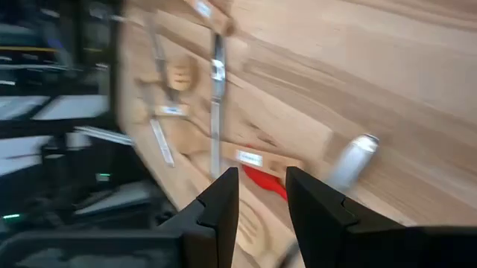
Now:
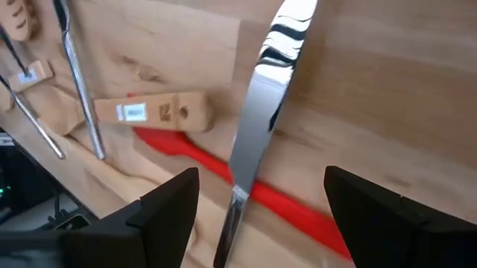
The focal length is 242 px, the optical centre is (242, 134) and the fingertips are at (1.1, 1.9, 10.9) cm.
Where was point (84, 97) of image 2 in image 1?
[217, 138]
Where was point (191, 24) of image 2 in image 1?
[303, 122]
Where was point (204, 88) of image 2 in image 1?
[303, 159]
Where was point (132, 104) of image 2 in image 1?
[250, 153]
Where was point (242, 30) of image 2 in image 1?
[334, 136]
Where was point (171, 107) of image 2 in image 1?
[279, 164]
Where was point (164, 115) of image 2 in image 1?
[272, 167]
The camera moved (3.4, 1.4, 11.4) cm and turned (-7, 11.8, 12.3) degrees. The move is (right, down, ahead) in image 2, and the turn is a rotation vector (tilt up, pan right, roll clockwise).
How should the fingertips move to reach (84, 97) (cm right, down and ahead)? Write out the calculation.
In image 1: (217, 138)
Lens distortion: small
Corrected for the turn = (217, 138) rotated by (7, -11.8, -12.3) degrees = (163, 119)
Shift in x = 163 − 84 = 79 px
Pixels from centre = 163 − 242 = -79 px
Depth = (focal length × move right − pixels from centre × move ahead) / shift = (242 × 3.4 − (-79) × 11.4) / 79 = (822.8 − (-900.6)) / 79 = 1723.4 / 79 = 21.8 cm
Right of the camera ≈ -14.4 cm
Down from the camera ≈ -3.4 cm
Offset = (right, down, depth) − fingertips = (-14.4, -3.4, 21.8) − (1.1, 1.9, 10.9) = (-15.5, -5.3, 10.9) cm
If I closed now, would that point be between the fingertips? no
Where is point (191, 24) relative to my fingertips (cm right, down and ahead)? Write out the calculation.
In image 1: (303, 122)
Lens distortion: small
Corrected for the turn = (303, 122) rotated by (7, -11.8, -12.3) degrees = (246, 86)
Shift in y = 86 − 24 = 62 px
Pixels from centre = 86 − 134 = -48 px
Depth = (focal length × move down − pixels from centre × move ahead) / shift = (242 × 1.4 − (-48) × 11.4) / 62 = (338.8 − (-547.2)) / 62 = 886 / 62 = 14.3 cm
Right of the camera = (x − centre x) × depth / focal length = (191 − 242) × 14.3 / 242 = -3.0 cm
Down from the camera = (y − centre y) × depth / focal length = (24 − 134) × 14.3 / 242 = -6.5 cm
Offset = (right, down, depth) − fingertips = (-3.0, -6.5, 14.3) − (1.1, 1.9, 10.9) = (-4.1, -8.4, 3.4) cm
If I closed now, would that point be between the fingertips? no
